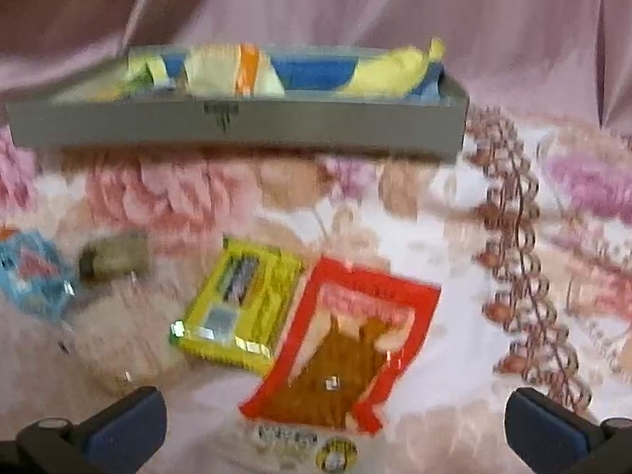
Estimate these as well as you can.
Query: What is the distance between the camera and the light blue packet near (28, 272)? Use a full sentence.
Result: The light blue packet near (28, 272) is at a depth of 0.311 metres.
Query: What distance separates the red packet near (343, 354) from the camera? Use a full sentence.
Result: The estimated depth of the red packet near (343, 354) from the camera is 0.287 metres.
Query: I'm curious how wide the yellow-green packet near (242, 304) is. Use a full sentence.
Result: The real-world width of the yellow-green packet near (242, 304) is close to 0.052 metres.
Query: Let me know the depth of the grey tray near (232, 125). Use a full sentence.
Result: Seen from the camera, the grey tray near (232, 125) lies at a depth of 0.348 metres.
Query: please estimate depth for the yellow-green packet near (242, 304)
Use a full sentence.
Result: The z-distance from the camera to the yellow-green packet near (242, 304) is 0.299 metres.
